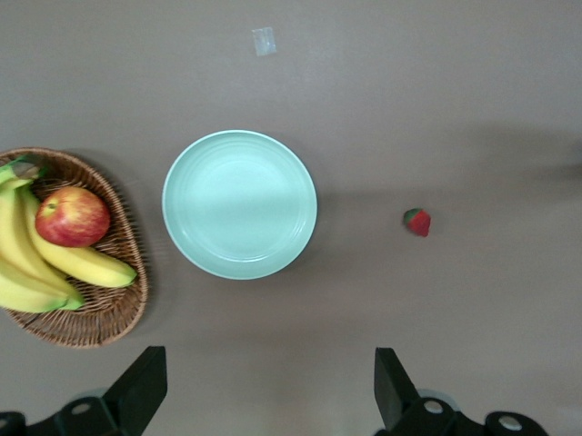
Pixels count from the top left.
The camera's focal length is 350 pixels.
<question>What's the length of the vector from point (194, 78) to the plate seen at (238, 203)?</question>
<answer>16.7 cm</answer>
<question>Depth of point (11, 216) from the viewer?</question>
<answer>40.5 cm</answer>
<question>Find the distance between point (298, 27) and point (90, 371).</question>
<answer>58.1 cm</answer>
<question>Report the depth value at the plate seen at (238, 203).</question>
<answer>47.4 cm</answer>
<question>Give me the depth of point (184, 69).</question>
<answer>43.3 cm</answer>
